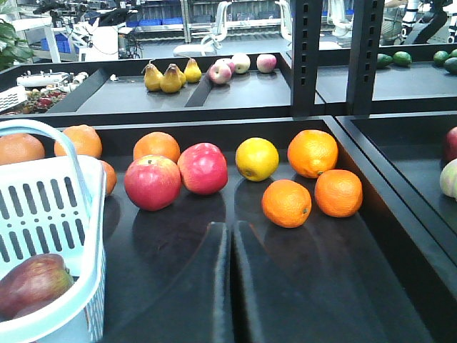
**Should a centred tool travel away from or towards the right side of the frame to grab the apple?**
Away from

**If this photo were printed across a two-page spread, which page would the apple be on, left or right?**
Left

